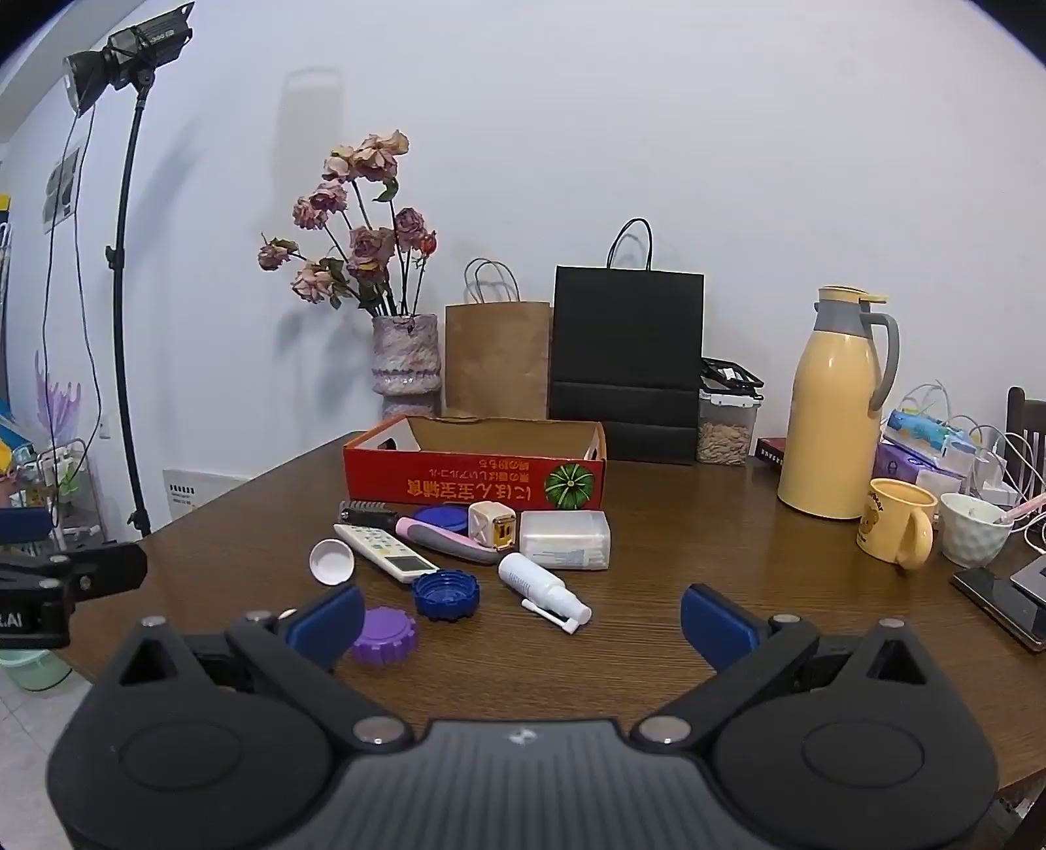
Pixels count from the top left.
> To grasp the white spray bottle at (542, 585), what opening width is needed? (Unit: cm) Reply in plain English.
In reality, the white spray bottle at (542, 585) is 3.5 cm wide.
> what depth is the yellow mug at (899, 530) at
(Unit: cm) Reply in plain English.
The camera is separated from the yellow mug at (899, 530) by 42.3 cm.
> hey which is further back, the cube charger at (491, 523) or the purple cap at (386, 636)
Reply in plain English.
In terms of distance to the camera, between the cube charger at (491, 523) and the purple cap at (386, 636) the larger belongs to the cube charger.
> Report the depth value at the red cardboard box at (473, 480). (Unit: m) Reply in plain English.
The red cardboard box at (473, 480) has a depth from the camera of 0.580 m.
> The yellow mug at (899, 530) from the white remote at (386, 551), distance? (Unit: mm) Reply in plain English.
The distance separating the yellow mug at (899, 530) and the white remote at (386, 551) is roughly 547 mm.
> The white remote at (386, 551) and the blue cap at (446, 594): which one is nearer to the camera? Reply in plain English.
Of the blue cap at (446, 594) and the white remote at (386, 551), the one nearer the lens is the blue cap.
